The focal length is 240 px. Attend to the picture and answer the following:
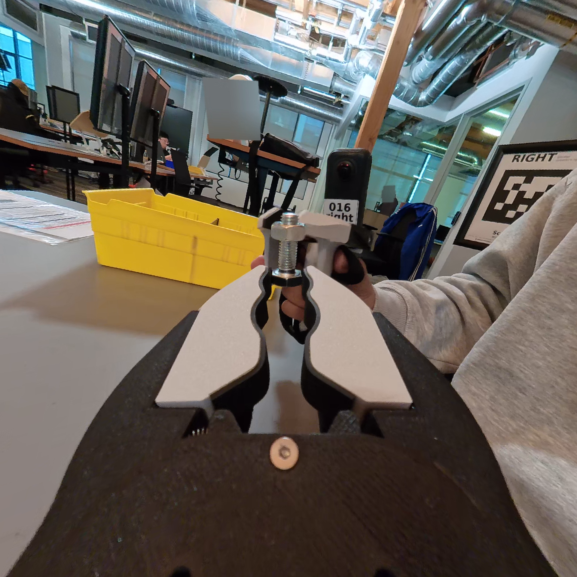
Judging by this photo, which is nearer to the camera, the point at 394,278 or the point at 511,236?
the point at 511,236

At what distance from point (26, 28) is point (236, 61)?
437.9 cm

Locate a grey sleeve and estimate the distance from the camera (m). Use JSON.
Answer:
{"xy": [468, 312], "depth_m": 0.305}

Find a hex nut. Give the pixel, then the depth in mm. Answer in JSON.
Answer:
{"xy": [285, 232], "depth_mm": 119}

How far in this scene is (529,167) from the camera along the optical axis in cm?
68.3

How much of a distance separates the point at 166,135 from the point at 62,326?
605.1cm

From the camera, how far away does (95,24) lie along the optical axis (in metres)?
4.810

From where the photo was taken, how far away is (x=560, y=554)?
5.75 inches

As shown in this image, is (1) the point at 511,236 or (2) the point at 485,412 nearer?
(2) the point at 485,412

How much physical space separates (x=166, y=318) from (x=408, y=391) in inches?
11.31

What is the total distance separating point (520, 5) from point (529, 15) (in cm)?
10.2

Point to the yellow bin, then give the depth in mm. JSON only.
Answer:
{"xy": [156, 237], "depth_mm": 342}

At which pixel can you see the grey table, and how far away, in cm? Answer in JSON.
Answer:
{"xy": [62, 343], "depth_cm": 21.6}

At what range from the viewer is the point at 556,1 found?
1592mm

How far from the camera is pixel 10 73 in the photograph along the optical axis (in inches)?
193.46

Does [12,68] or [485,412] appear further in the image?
[12,68]

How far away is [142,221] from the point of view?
0.329 m

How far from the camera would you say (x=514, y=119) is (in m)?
2.305

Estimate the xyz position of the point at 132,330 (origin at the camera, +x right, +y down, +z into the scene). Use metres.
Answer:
(-0.165, 0.044, 0.255)

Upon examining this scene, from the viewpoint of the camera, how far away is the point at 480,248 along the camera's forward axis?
77.1 cm

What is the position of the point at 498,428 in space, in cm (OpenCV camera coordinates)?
(18.3, 12.2, 21.1)
